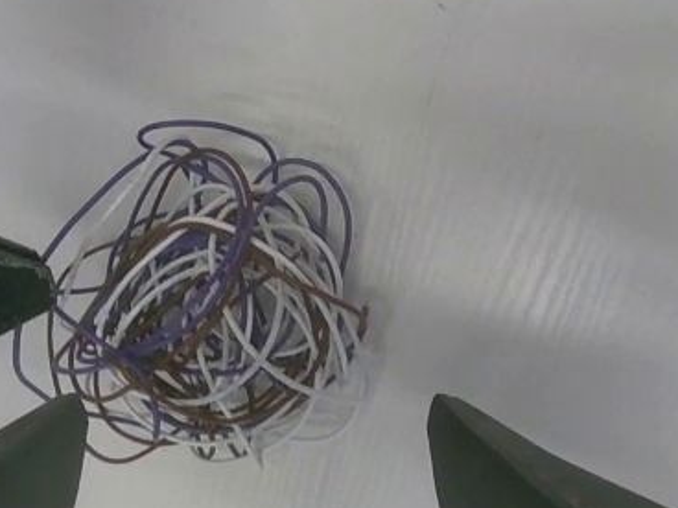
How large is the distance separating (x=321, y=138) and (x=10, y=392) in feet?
0.56

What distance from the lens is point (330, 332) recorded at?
0.731ft

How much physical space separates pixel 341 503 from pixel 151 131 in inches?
5.82

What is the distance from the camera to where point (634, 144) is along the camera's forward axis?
0.21 meters

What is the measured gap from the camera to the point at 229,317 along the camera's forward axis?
0.21 metres

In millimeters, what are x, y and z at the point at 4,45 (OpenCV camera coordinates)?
(-136, -86, 294)

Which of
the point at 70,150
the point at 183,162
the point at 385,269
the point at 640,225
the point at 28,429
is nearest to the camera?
the point at 28,429

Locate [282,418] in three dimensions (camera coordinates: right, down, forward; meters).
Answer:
(-0.018, 0.053, 0.235)

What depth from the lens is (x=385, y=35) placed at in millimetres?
235

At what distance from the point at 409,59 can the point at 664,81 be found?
2.76 inches

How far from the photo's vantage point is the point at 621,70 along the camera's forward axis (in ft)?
0.69

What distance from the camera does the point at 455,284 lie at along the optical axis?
0.22 meters

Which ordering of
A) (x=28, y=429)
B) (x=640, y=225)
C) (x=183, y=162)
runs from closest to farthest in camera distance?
(x=28, y=429)
(x=640, y=225)
(x=183, y=162)

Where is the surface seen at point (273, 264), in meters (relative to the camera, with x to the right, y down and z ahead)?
(-0.018, 0.002, 0.209)

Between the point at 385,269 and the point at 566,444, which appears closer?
the point at 566,444

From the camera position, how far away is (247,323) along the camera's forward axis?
0.22m

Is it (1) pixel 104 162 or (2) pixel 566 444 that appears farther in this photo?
(1) pixel 104 162

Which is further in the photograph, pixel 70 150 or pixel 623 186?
pixel 70 150

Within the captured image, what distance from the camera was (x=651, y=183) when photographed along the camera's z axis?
0.678 feet

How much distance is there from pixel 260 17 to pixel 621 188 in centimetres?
12.7

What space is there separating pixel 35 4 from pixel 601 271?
232 millimetres

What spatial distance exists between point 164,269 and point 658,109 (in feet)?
0.47

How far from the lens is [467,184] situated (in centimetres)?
22.4
